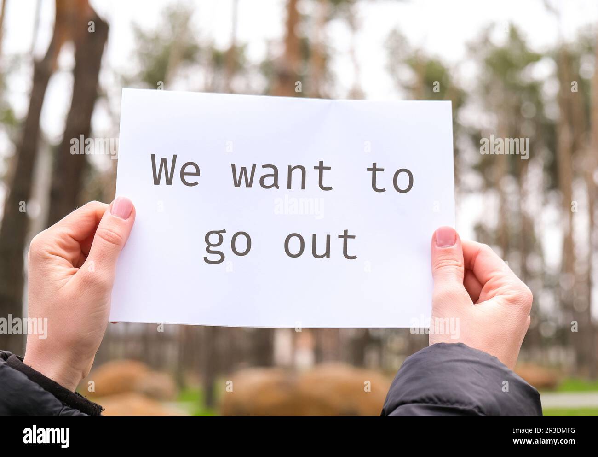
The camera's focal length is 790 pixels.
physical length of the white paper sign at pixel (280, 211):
21.2 cm
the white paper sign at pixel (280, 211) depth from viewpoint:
50.1 cm
